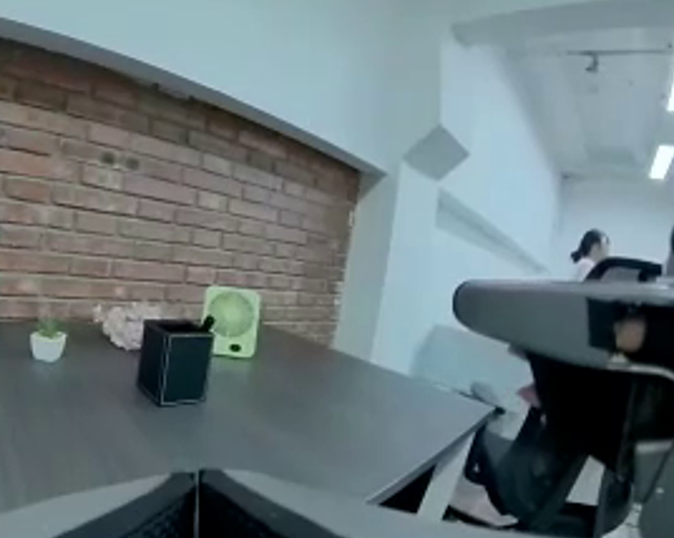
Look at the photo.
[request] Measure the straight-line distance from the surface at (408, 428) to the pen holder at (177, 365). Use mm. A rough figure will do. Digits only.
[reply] 418
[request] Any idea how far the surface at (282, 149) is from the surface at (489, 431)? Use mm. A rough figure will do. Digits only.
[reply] 1230
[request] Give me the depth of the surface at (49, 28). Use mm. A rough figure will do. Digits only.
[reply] 575
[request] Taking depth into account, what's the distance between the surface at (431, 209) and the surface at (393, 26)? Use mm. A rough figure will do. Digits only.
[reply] 866
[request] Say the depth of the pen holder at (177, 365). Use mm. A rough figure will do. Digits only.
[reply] 530
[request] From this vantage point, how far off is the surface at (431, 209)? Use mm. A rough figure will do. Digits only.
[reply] 1925
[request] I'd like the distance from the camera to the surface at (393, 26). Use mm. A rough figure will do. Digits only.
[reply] 1646
